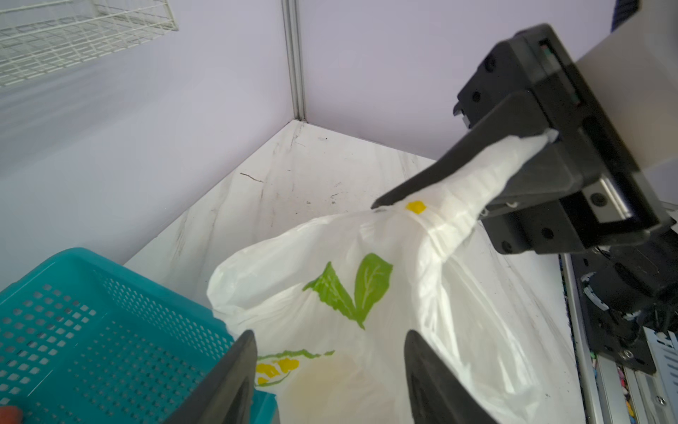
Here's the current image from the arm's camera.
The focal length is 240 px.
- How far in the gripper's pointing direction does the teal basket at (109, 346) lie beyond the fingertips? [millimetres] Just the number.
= 162
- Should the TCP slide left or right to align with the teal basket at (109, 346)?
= left
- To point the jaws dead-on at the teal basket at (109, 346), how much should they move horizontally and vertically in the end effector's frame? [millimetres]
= 314 to the left and 227 down
